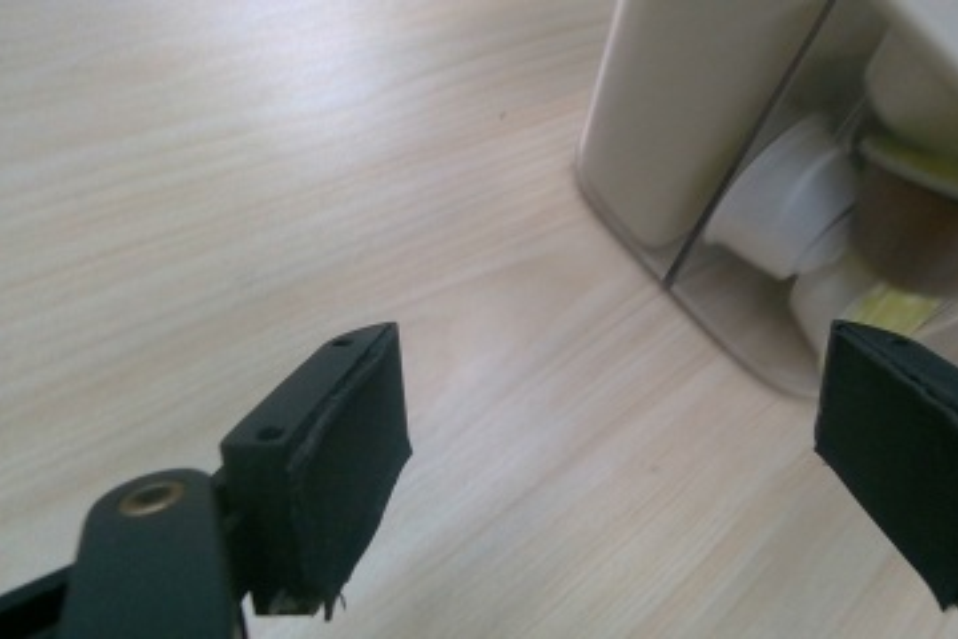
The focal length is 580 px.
Operator: I'm wondering whether the container is less wide than 9.7 centimetres. Return a boolean.
Robot: true
Operator: please estimate depth for the container
In cm, please.
Robot: 17.3 centimetres
